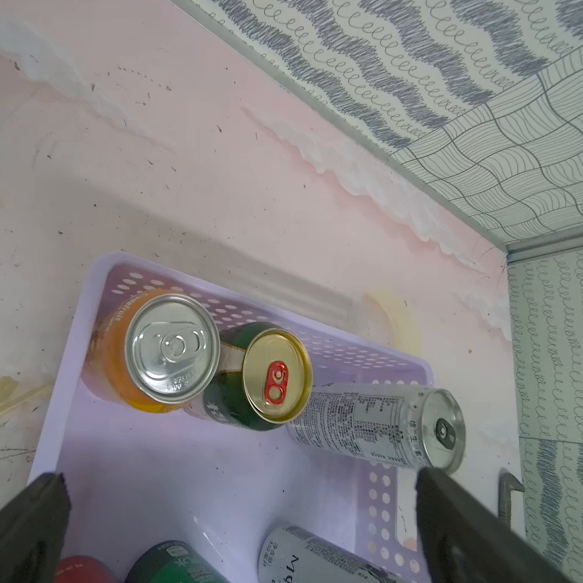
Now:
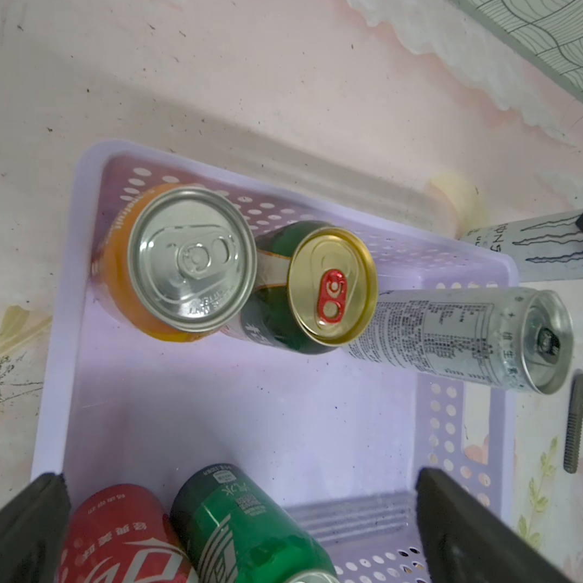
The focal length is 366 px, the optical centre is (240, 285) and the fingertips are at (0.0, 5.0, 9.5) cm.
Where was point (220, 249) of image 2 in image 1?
[193, 341]
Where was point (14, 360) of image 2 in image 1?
out of view
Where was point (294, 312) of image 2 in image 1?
[246, 394]
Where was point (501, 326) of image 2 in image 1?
[408, 415]
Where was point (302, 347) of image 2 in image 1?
[252, 424]
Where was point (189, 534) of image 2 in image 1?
out of view
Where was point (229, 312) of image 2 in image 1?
[196, 390]
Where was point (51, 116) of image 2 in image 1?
[63, 223]
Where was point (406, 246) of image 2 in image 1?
[342, 346]
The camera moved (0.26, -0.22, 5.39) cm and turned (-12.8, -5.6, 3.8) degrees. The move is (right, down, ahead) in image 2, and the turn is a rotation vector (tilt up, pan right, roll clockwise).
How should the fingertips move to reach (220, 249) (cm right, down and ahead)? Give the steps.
Same point in image 1: (193, 341)
Lens distortion: small, but non-square pixels can throw off triangulation
Depth by eye ≈ 15.3 cm
Right of the camera = (x - centre x) × depth / focal length = (220 - 240) × 15.3 / 366 = -0.8 cm
Down from the camera = (y - centre y) × depth / focal length = (249 - 285) × 15.3 / 366 = -1.5 cm
From the fingertips = (right, down, depth) - fingertips = (-0.8, -1.5, 15.3) - (0.0, 5.0, 9.5) = (-0.8, -6.5, 5.8) cm
Would the fingertips close on that exact spot? no
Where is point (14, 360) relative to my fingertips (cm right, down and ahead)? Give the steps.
Same point in image 1: out of view, so can't triangulate
Depth by eye ≈ 21.8 cm
Right of the camera ≈ -13.5 cm
Down from the camera ≈ 4.2 cm
From the fingertips = (right, down, depth) - fingertips = (-13.5, 4.2, 21.8) - (0.0, 5.0, 9.5) = (-13.5, -0.8, 12.3) cm
Would the fingertips close on that exact spot? no
